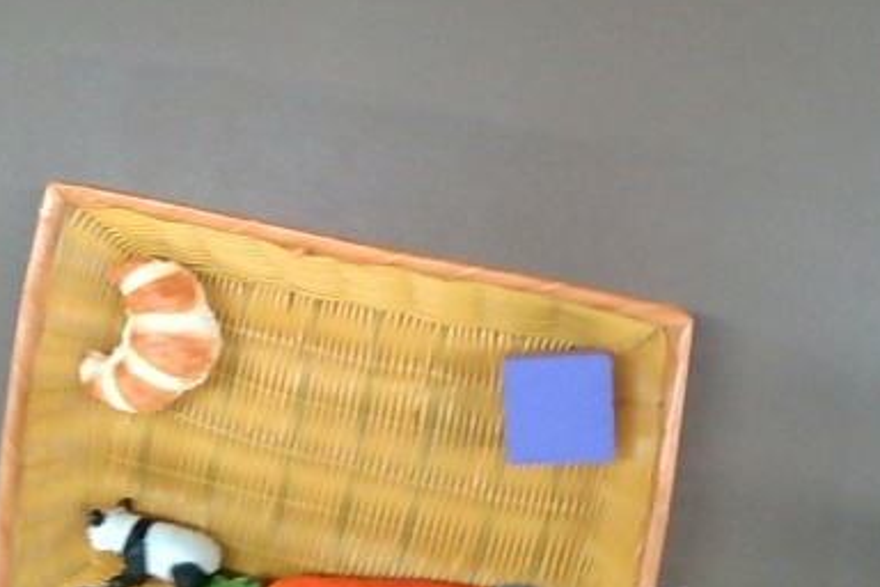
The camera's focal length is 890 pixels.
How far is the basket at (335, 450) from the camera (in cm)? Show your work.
True span ≈ 40.0 cm
Edges: (6, 423), (659, 556)
Span in the image = √((659 − 6)² + (556 − 423)²) = 666 px
Distance = focal length × true span ÷ span in the image = 890 × 40.0 ÷ 666 = 53.5 cm
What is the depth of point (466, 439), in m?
0.573
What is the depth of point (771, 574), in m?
0.559
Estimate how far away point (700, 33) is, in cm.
56.2
